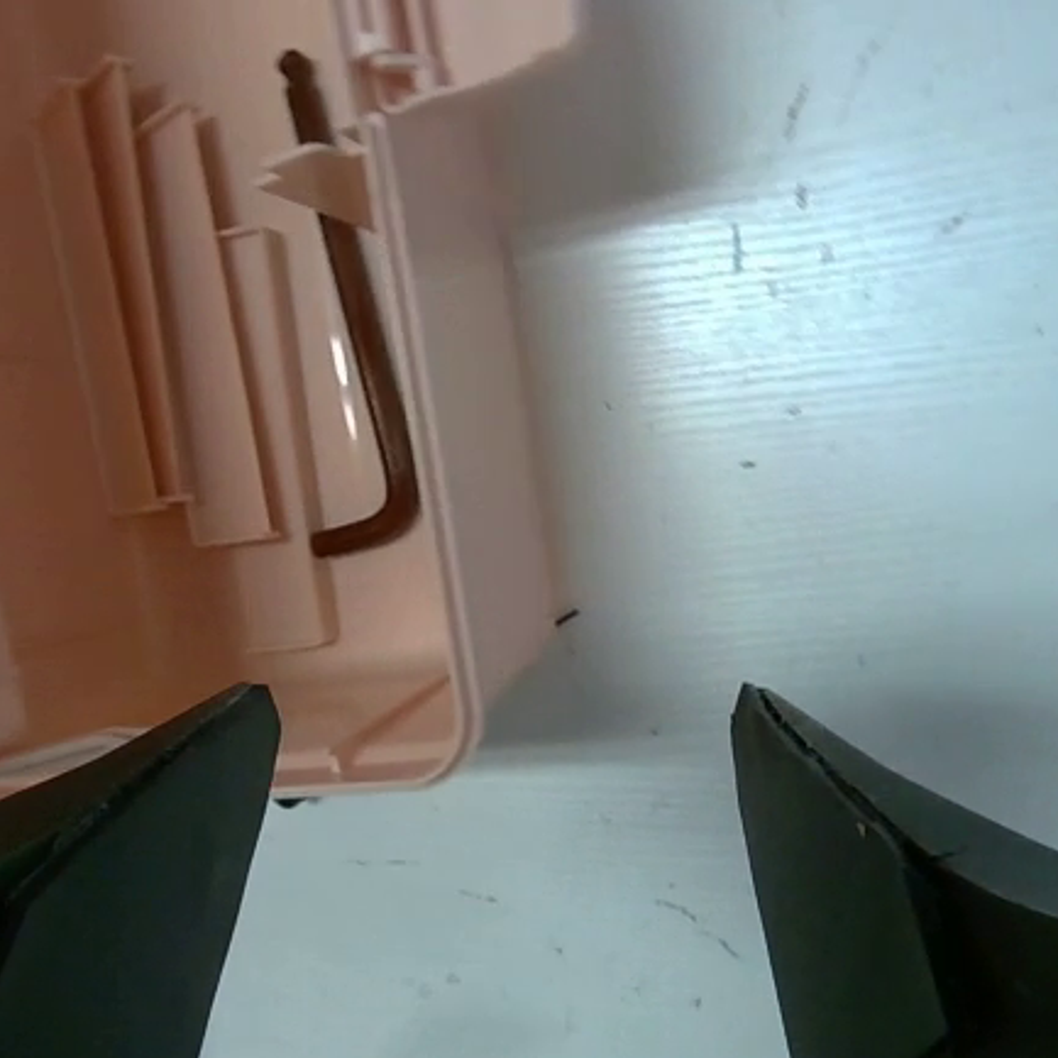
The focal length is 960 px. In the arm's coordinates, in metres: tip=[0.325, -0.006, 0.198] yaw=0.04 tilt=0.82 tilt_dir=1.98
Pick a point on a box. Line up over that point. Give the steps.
Box: at (470, 489)
Spot straight below the gripper: (724, 579)
Error right in the picture ≈ -0.053 m
Error up in the picture ≈ 0.031 m
Picture right, in the arm's axes = (cos(yaw), sin(yaw)) = (cos(0.04), sin(0.04)) = (0.999, 0.040)
Picture up, in the arm's axes = (-sin(yaw), cos(yaw)) = (-0.040, 0.999)
Move = error right · picture right + error up · picture up = -0.053 · (0.999, 0.040) + 0.031 · (-0.040, 0.999) = (-0.054, 0.029) m
Target = tip + move = (0.325, -0.006) + (-0.054, 0.029) = (0.271, 0.023) m
Length of the move = √((-0.054)² + 0.029²) = 0.061 m
Lined up before moving (within 0.02 m)? 0.061 ≥ 0.02, so no
